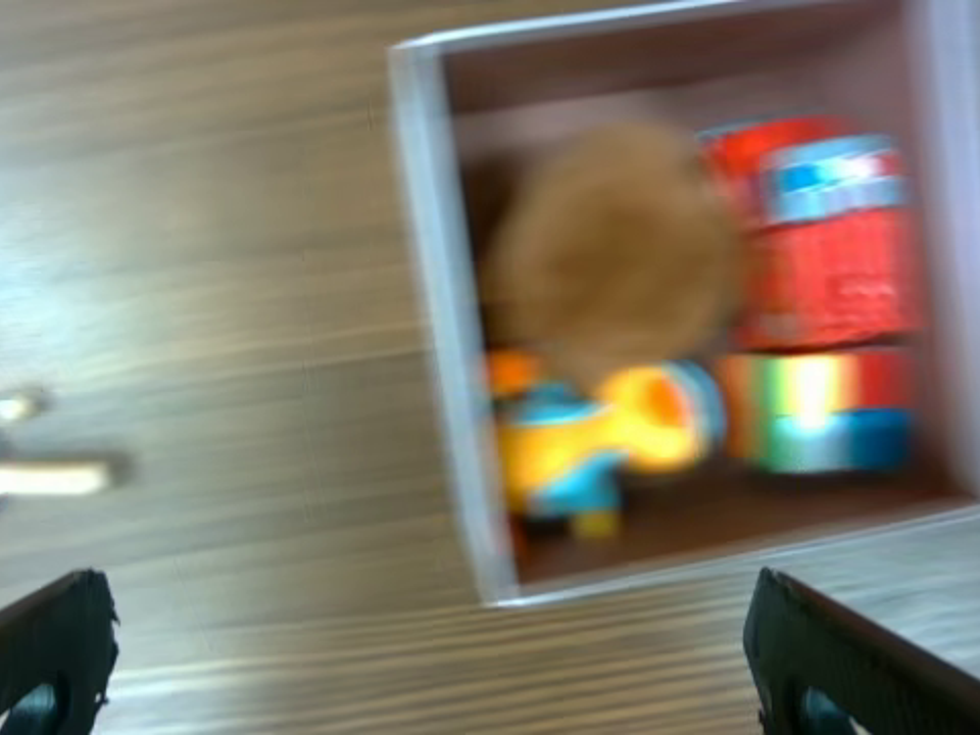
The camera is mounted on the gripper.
* **fingertip offset to the brown plush:** 6.5 cm to the right; 0.1 cm up; 16.2 cm forward
* **end effector lateral offset to the wooden handle:** 18.7 cm to the left
* **the wooden handle forward offset from the gripper tips along the gripper's pointing direction:** 16.5 cm
